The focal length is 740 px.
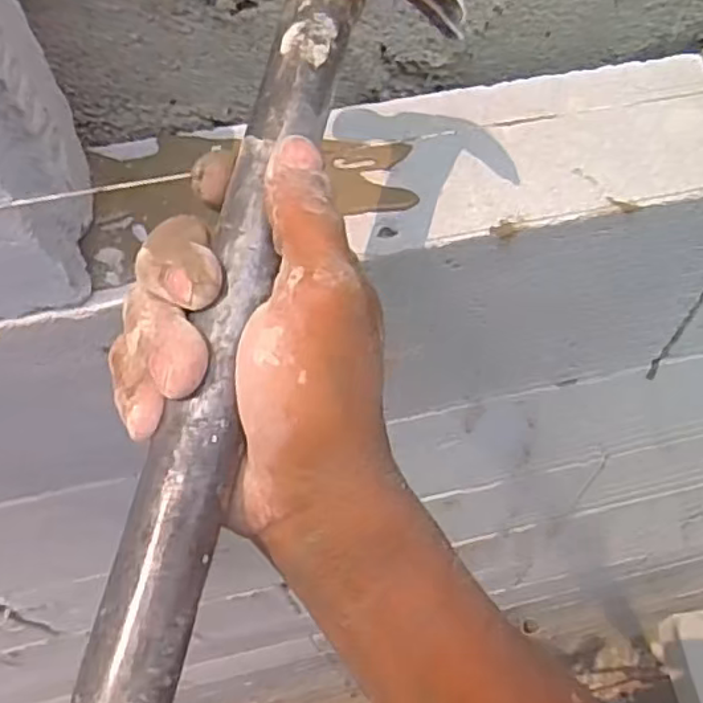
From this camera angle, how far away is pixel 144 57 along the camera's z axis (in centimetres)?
38.5

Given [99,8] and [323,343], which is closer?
[323,343]

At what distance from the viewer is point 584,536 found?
1.045 meters

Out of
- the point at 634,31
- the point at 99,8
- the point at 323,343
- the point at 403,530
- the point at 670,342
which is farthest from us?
the point at 670,342

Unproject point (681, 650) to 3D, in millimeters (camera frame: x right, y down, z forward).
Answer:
(528, 478, 1164)

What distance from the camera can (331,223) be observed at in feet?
0.698

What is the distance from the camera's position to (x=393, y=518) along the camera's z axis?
0.217 metres

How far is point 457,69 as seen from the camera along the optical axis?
419 millimetres

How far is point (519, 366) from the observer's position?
0.484 metres

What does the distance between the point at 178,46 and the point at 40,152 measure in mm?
112

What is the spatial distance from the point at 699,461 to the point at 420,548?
75.8 cm

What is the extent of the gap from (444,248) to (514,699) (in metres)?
0.193

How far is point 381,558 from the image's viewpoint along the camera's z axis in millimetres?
222

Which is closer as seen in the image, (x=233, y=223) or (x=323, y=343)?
(x=323, y=343)

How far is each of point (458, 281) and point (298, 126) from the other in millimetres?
159

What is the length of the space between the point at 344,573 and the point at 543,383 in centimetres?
32.3

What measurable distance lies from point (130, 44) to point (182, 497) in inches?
10.72

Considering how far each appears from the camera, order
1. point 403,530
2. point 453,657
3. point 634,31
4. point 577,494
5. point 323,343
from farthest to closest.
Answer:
point 577,494 → point 634,31 → point 453,657 → point 403,530 → point 323,343

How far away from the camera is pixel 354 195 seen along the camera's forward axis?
357 mm

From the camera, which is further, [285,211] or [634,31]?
[634,31]

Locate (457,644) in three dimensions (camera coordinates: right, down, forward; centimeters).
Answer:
(3.5, 9.6, 24.3)

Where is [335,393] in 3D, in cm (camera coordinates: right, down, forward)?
(-0.4, 1.1, 19.8)

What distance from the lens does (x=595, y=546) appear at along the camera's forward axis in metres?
1.087
